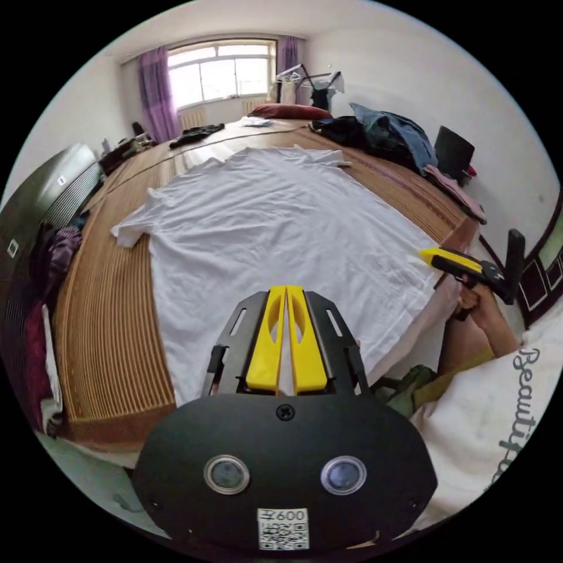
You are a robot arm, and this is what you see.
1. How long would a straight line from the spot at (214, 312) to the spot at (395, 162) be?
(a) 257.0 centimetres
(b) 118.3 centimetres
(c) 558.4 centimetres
(b) 118.3 centimetres
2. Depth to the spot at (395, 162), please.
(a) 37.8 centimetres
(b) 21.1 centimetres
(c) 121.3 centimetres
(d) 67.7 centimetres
(d) 67.7 centimetres
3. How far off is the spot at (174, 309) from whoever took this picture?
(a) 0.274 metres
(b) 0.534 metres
(a) 0.274 metres
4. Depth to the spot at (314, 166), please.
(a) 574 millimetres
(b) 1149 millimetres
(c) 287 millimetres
(a) 574 millimetres
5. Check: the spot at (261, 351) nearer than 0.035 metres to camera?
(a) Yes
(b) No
(b) No
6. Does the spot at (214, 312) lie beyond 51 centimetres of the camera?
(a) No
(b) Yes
(a) No
